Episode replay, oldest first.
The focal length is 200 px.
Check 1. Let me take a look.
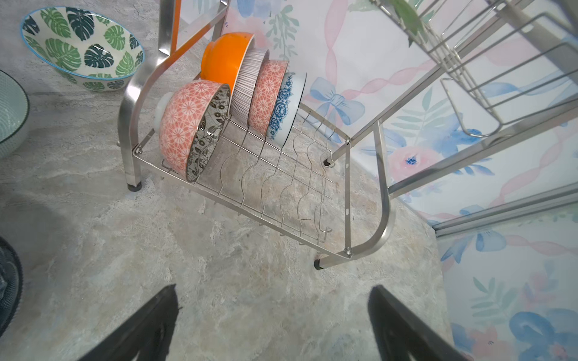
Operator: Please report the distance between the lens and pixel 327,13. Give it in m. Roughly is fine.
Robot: around 0.40m
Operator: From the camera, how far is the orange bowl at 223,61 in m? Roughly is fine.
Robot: around 0.27m
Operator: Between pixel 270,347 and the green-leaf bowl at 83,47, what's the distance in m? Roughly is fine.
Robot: around 0.49m
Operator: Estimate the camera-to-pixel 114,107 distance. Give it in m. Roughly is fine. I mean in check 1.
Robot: around 0.31m
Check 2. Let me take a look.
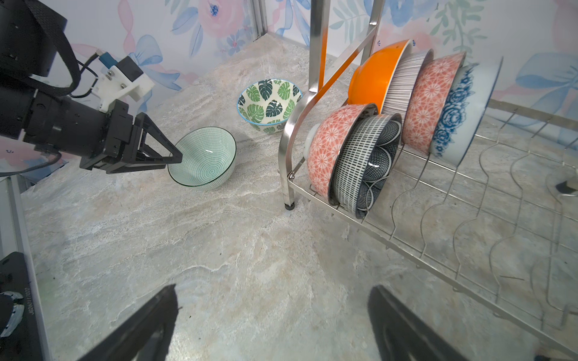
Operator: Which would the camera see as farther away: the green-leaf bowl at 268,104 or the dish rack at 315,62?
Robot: the green-leaf bowl
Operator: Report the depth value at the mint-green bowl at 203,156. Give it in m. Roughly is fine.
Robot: around 0.38m
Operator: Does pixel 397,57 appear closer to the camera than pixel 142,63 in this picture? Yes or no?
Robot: yes
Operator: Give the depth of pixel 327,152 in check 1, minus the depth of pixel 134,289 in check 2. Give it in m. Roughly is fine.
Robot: 0.23m
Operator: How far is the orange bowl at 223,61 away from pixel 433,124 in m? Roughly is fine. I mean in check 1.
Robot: around 0.48m
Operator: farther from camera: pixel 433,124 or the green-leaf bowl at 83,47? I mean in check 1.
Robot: pixel 433,124
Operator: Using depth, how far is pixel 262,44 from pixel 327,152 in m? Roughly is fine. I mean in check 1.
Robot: around 0.29m
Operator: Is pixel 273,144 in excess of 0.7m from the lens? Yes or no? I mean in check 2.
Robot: no
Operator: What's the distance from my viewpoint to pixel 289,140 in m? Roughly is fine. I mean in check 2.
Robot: around 0.22m
